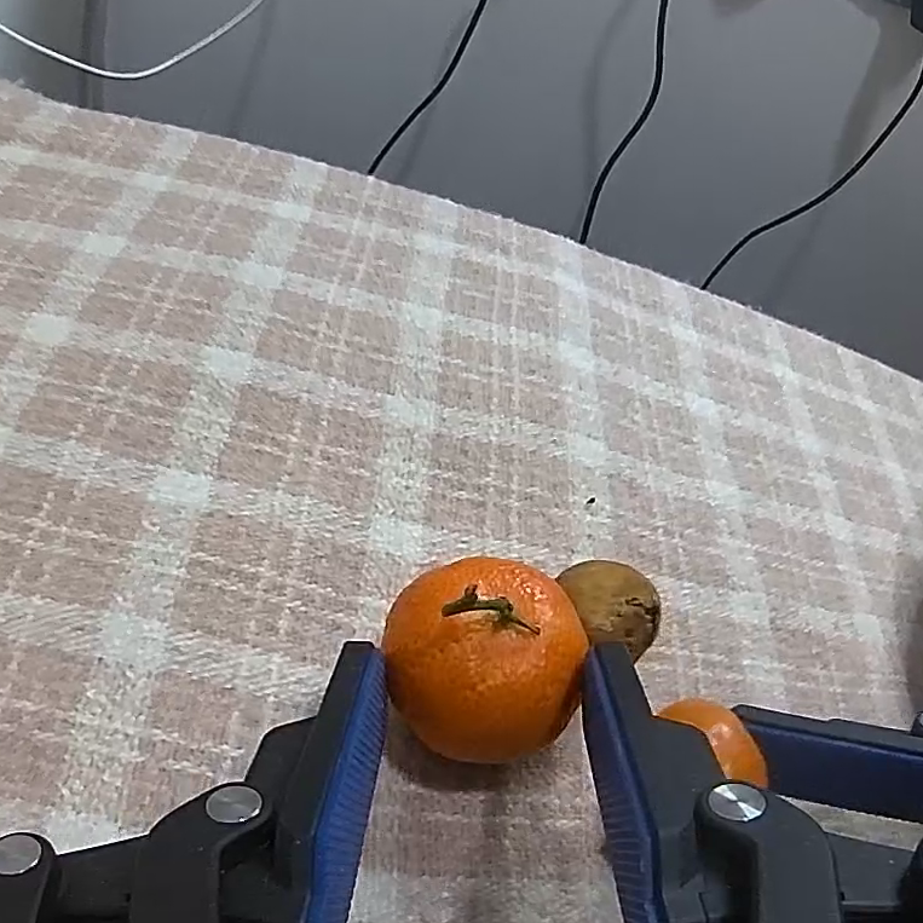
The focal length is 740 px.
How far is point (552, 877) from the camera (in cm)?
12.5
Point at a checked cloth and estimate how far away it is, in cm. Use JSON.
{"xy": [137, 396], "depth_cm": 15.8}
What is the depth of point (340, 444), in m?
0.17
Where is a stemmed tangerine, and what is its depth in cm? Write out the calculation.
Position in the image: (489, 649)
Opposite edges: (458, 561), (516, 759)
Apparent span = √((516 − 458)² + (759 − 561)²) = 206 px
True span ≈ 3.6 cm
Distance = focal length × true span / apparent span = 740 × 3.6 / 206 = 12.9 cm
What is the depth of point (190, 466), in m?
0.15
